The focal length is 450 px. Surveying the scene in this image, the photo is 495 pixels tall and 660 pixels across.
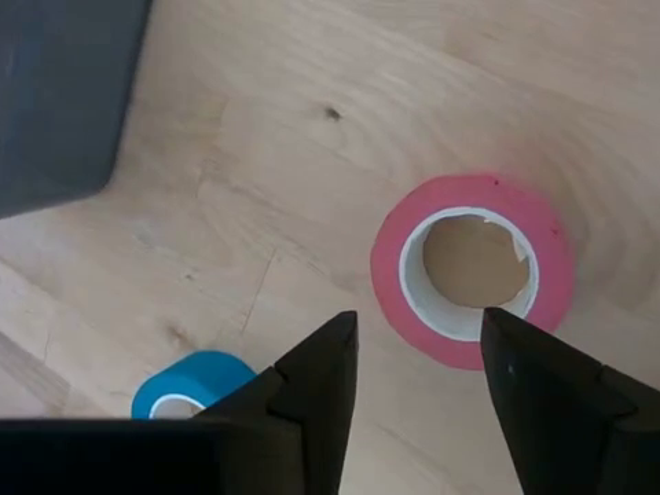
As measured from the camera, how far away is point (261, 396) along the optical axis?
0.064m

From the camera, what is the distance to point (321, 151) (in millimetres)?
172

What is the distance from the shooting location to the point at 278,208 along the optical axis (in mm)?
186

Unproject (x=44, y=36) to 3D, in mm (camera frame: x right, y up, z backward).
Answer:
(-96, 71, -160)

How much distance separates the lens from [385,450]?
18.9cm

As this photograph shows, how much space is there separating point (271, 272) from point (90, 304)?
114 millimetres

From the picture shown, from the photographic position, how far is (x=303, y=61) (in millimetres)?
168

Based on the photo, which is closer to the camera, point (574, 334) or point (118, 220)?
point (574, 334)

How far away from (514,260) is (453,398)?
6.1 cm

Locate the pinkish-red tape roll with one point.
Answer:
[473, 270]

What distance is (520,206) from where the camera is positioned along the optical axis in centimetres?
12.7

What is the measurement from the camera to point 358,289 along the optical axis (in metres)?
0.178

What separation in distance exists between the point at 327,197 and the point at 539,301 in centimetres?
8.7

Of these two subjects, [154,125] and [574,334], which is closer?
[574,334]

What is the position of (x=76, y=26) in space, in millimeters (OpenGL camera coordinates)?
(-90, 79, -169)

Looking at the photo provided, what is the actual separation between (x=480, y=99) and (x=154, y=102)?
0.454 feet

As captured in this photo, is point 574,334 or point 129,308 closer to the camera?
point 574,334

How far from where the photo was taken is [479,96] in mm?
144
